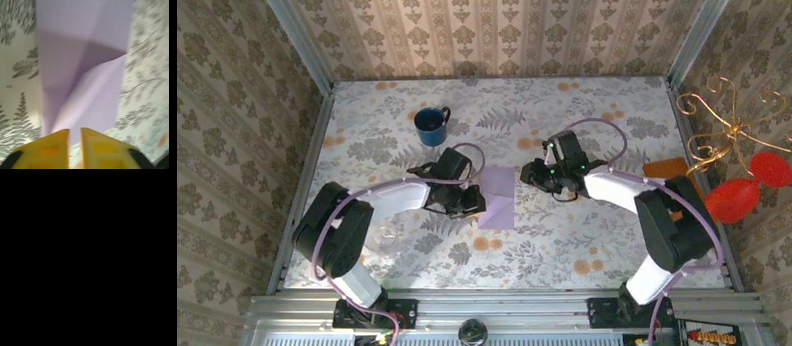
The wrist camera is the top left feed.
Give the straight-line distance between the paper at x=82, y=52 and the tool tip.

About 65 mm

